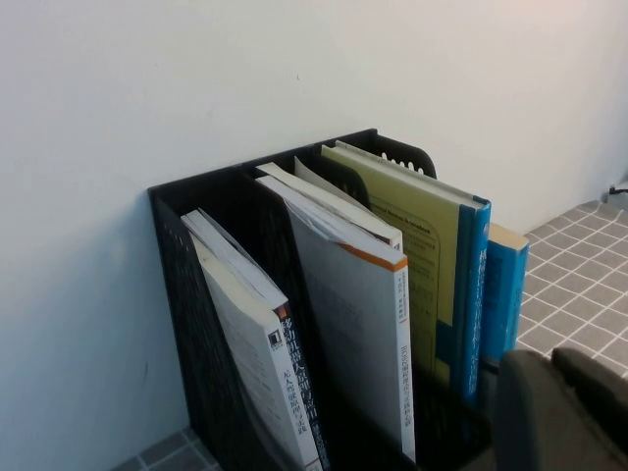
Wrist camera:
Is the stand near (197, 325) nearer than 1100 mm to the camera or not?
Yes
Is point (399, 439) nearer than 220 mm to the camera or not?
No
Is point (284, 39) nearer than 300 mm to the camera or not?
No
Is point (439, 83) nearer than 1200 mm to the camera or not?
Yes
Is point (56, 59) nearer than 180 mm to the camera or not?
No
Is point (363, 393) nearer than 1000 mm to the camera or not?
Yes
